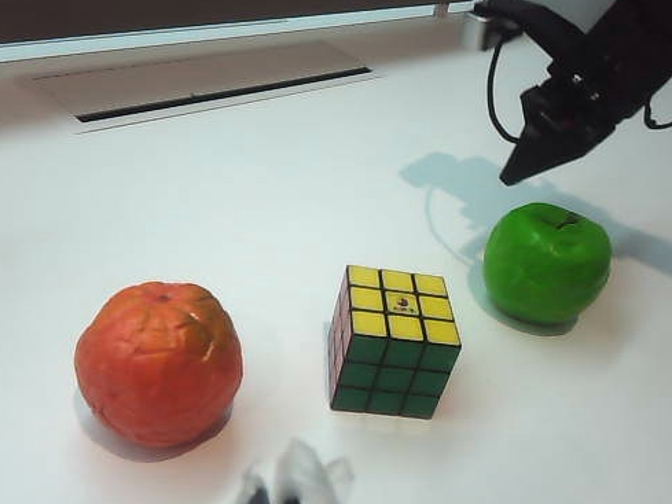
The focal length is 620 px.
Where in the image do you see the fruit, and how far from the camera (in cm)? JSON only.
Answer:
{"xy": [160, 365], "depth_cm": 25.9}

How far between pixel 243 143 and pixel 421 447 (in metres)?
0.330

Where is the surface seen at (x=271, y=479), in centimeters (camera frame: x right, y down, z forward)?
(-3.1, 10.9, 29.6)

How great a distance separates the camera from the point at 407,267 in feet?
1.499

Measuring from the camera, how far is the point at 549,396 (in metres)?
0.378

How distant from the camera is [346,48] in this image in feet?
2.683

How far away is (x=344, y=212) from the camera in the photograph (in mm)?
501

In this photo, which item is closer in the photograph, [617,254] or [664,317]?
[664,317]

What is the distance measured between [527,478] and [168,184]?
326mm

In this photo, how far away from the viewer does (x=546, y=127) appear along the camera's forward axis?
1.403 ft

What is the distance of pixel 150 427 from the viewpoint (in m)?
0.270

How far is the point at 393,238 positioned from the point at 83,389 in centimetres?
27.0

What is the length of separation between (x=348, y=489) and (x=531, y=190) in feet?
1.268

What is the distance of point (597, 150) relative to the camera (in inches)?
27.83

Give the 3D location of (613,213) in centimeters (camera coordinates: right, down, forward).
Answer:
(26.0, -3.6, 59.0)

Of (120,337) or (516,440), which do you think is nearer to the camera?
(120,337)

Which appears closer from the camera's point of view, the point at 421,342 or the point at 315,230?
the point at 421,342

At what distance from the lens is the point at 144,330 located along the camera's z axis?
264mm
